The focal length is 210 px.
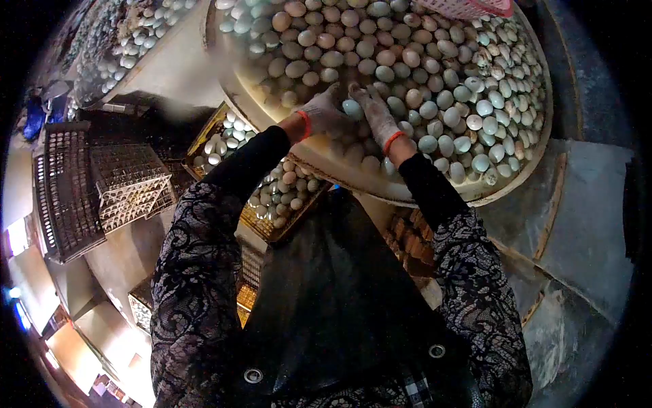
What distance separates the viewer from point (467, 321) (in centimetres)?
14.7

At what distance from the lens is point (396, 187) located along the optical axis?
0.398m

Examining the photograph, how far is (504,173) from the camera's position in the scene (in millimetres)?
368

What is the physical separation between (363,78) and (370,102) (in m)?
0.089

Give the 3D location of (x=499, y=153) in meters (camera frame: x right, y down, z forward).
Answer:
(0.440, -0.140, 0.360)

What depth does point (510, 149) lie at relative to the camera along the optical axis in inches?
13.75

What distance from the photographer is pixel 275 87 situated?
1.253ft

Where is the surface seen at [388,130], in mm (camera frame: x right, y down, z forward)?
(120, -144, 347)

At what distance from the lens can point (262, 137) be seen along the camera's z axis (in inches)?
10.78

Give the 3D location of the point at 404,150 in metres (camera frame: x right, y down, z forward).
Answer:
(0.152, -0.108, 0.351)

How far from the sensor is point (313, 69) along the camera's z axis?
377mm

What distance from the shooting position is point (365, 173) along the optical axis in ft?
1.336

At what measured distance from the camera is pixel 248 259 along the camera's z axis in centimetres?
134.6
